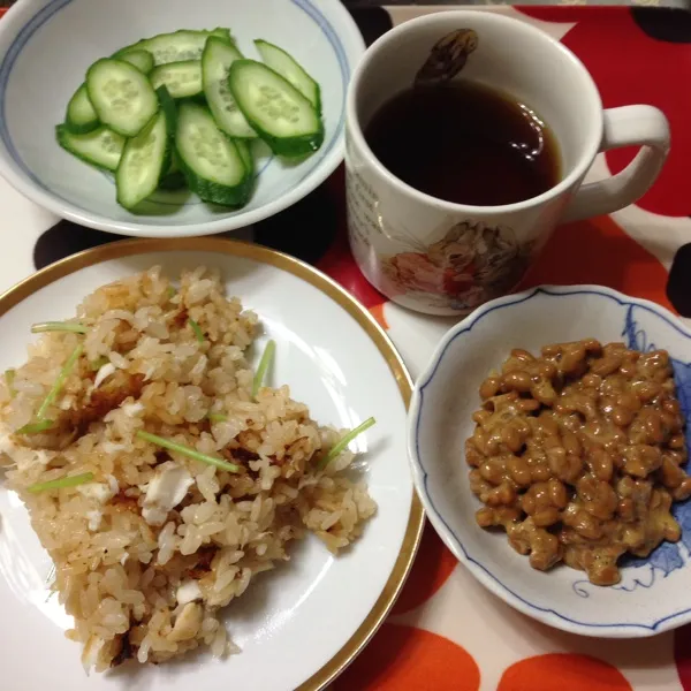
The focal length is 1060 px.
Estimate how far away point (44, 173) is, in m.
0.385
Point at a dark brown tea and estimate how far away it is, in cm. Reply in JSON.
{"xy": [464, 145], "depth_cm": 36.6}
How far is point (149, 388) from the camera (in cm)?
34.7
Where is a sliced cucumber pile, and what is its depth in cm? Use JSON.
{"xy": [191, 115], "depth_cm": 40.0}
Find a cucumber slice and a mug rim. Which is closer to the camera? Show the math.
Cucumber slice: pixel (146, 156), depth ≈ 38.6 cm
Mug rim: pixel (438, 200), depth ≈ 31.8 cm
Compare the depths: 31.8 < 38.6
Answer: mug rim
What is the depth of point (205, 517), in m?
0.331
